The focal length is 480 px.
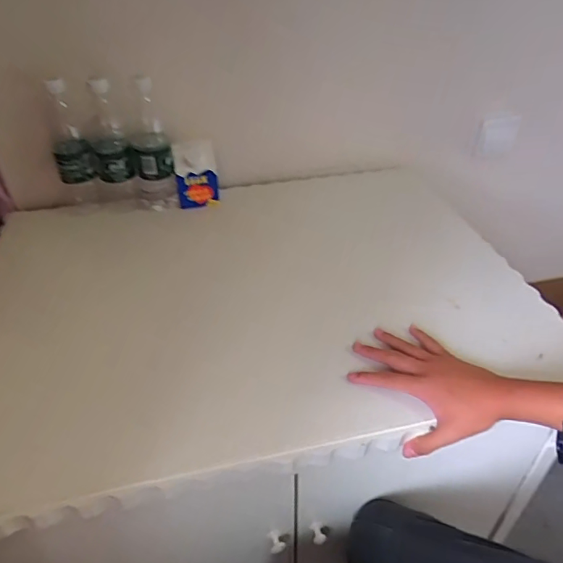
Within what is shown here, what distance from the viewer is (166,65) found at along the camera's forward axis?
2.307 ft

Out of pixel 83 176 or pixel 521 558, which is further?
pixel 83 176

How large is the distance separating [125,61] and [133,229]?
28.9 centimetres

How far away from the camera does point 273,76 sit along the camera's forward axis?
2.071ft

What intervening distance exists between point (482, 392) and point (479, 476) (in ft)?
0.787

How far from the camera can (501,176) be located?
3.416 feet

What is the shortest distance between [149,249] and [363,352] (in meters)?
0.490

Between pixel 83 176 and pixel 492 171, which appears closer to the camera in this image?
pixel 83 176

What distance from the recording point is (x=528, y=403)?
0.491 meters

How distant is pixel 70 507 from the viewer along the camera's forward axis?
454 mm

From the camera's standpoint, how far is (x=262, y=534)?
2.093 ft

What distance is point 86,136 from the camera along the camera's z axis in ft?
2.597

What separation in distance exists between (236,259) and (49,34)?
0.473 metres

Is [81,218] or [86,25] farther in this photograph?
[81,218]

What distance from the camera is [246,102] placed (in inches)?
28.55

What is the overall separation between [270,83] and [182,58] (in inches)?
5.10

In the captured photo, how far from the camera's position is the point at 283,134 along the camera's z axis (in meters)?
0.805

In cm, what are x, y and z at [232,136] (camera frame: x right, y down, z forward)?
(-8.5, -25.1, 83.3)

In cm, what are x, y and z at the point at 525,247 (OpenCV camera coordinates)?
(64.4, -8.9, 127.3)

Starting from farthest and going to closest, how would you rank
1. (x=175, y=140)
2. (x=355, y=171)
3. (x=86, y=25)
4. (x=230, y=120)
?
1. (x=355, y=171)
2. (x=175, y=140)
3. (x=230, y=120)
4. (x=86, y=25)

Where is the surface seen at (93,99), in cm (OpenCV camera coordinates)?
(-29.2, -28.3, 75.1)

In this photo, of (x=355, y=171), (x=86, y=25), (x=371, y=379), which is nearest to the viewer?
(x=371, y=379)

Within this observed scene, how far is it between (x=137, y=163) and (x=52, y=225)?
192 millimetres
